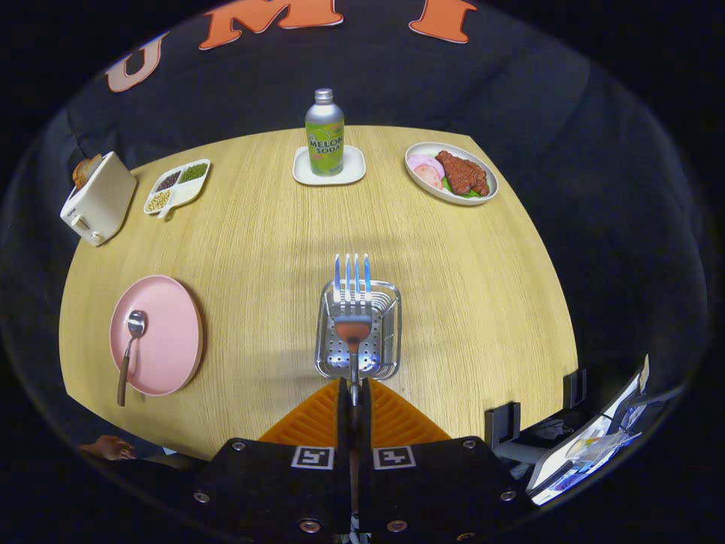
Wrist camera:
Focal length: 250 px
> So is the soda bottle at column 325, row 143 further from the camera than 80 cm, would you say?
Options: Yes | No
No
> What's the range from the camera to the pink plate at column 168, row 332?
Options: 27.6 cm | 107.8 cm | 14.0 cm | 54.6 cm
27.6 cm
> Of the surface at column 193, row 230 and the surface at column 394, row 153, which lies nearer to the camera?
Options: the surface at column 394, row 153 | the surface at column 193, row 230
the surface at column 193, row 230
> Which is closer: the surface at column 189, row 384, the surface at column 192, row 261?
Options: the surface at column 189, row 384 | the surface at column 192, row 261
the surface at column 189, row 384
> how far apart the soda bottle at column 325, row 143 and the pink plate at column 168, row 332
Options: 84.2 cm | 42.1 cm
42.1 cm
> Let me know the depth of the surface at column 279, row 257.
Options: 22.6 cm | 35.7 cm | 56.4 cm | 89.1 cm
35.7 cm
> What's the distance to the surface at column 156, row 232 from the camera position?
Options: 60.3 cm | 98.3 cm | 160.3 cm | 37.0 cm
37.0 cm
